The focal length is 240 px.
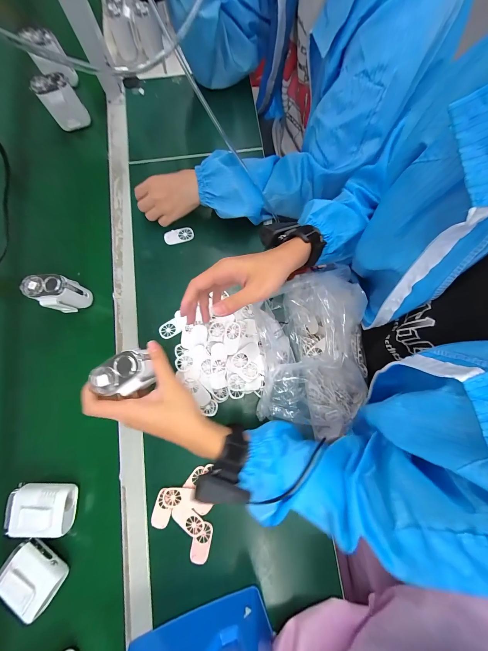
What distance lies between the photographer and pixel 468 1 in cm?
33.4

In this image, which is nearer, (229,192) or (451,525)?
(451,525)

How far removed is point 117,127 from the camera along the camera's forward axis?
1.871ft

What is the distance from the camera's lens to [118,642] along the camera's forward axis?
417 millimetres

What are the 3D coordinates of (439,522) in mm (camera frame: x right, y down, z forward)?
(172, 173, 213)

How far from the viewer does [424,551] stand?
23.4 cm

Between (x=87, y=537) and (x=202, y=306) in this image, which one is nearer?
(x=202, y=306)

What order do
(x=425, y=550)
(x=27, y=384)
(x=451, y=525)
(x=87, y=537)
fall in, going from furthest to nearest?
(x=27, y=384)
(x=87, y=537)
(x=425, y=550)
(x=451, y=525)

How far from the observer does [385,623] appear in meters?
0.362

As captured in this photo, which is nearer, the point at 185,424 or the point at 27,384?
the point at 185,424

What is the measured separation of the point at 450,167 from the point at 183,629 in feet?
2.114

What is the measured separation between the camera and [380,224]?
294 millimetres

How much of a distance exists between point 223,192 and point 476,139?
0.329 metres

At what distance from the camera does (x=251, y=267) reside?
12.07 inches

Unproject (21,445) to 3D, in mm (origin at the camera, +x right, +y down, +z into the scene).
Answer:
(-484, 260, 528)

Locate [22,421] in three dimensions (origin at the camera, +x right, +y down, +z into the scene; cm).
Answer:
(-49.3, 21.3, 54.0)

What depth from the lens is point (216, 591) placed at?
0.381 meters

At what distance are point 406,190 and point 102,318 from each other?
63.3 centimetres

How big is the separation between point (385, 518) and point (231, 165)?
530 millimetres

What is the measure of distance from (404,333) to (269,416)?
0.746 ft

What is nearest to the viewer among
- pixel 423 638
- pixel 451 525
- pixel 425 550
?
pixel 451 525

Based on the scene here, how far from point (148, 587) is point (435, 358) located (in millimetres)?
523

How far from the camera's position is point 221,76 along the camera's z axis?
1.773ft
